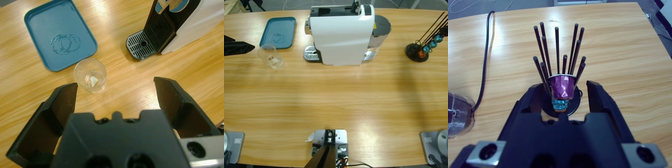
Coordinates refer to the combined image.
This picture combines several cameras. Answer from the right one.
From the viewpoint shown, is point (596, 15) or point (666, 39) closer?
point (596, 15)

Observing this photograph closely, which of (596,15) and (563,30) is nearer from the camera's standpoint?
(563,30)

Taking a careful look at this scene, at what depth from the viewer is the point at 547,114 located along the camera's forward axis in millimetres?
266

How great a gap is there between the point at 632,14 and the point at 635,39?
0.430 ft

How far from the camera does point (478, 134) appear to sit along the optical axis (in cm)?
24.4

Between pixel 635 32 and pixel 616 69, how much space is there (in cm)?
18.3

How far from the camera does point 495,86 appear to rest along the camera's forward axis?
11.21 inches

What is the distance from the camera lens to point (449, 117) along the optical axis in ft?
0.628

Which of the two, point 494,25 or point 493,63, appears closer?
point 493,63

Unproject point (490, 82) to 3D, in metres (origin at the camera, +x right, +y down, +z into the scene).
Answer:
(-0.201, -0.019, 0.288)

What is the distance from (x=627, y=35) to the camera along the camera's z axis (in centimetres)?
36.3

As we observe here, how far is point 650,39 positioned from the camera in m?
0.364

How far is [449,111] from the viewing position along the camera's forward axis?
0.192 meters

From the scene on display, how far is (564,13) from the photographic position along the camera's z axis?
38.7 centimetres

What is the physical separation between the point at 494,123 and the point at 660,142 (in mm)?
417

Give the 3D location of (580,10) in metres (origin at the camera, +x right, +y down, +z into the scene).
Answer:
(0.069, -0.300, 0.396)

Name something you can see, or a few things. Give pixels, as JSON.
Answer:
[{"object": "purple capsule", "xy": [562, 87]}, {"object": "blue capsule", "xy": [560, 103]}]

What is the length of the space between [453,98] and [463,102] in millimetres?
28
